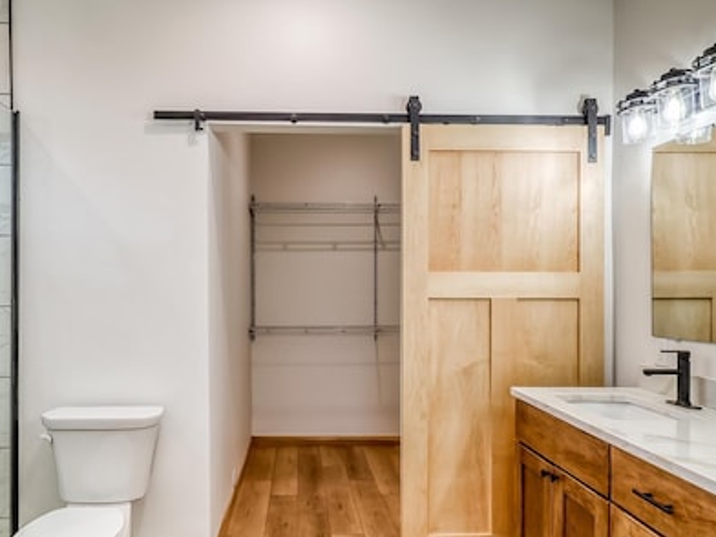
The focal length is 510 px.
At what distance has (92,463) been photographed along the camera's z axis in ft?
6.54

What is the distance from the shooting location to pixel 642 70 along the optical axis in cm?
234

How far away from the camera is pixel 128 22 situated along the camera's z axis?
2.30 metres

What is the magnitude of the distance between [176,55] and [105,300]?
3.75ft

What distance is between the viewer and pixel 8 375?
214 cm

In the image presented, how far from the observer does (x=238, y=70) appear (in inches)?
92.1

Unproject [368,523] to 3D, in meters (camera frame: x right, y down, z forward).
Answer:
(0.05, 1.44, 2.83)

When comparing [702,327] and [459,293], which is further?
[459,293]

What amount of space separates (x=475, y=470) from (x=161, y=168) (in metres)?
1.96

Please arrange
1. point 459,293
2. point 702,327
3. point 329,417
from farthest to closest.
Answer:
point 329,417 > point 459,293 > point 702,327

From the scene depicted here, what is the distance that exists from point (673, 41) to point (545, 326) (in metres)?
1.24

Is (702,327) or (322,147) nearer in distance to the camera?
(702,327)

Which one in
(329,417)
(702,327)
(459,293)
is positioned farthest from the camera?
(329,417)

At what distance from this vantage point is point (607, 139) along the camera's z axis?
2.50 meters

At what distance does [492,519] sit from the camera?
90.8 inches

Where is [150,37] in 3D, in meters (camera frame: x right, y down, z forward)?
(-0.94, -1.03, 2.31)

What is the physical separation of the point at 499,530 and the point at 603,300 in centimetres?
115

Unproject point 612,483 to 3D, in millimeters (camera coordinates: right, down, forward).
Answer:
(742, 634, 1538)

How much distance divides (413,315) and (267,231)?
7.27 feet

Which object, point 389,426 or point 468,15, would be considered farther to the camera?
point 389,426

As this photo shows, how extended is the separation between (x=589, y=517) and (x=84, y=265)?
7.17ft

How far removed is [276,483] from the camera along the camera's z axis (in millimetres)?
3393

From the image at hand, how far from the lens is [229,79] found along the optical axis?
2332 mm
